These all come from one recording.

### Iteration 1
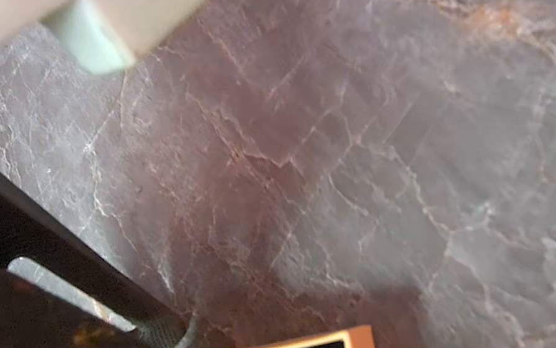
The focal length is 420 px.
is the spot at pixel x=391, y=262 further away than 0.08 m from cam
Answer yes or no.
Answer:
yes

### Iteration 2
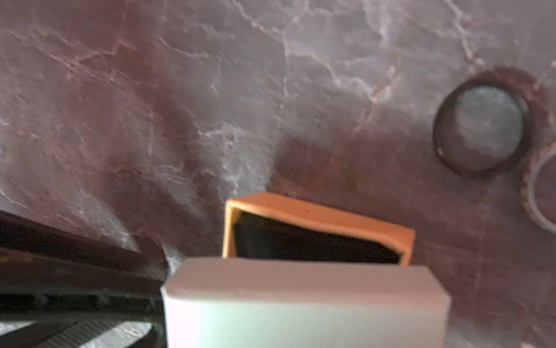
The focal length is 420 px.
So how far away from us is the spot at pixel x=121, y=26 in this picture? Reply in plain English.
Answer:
From the viewpoint of this photo, the spot at pixel x=121, y=26 is 0.146 m away.
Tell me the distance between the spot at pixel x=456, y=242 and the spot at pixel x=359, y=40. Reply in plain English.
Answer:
The spot at pixel x=456, y=242 and the spot at pixel x=359, y=40 sit about 0.059 m from each other.
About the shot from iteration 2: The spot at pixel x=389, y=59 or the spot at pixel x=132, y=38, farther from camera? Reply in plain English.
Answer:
Comparing the spot at pixel x=132, y=38 and the spot at pixel x=389, y=59, the more distant object is the spot at pixel x=132, y=38.
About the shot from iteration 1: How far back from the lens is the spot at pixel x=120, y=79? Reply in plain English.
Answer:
The distance from the camera to the spot at pixel x=120, y=79 is 0.192 m.
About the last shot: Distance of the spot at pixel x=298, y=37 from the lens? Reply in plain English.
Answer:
The distance between the lens and the spot at pixel x=298, y=37 is 0.126 m.
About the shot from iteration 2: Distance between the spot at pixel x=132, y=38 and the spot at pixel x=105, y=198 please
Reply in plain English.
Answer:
The distance from the spot at pixel x=132, y=38 to the spot at pixel x=105, y=198 is 0.053 m.
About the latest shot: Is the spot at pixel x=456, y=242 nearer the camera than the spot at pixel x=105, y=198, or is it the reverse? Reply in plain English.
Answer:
Of the spot at pixel x=456, y=242 and the spot at pixel x=105, y=198, the one in front from the camera's view is the spot at pixel x=456, y=242.
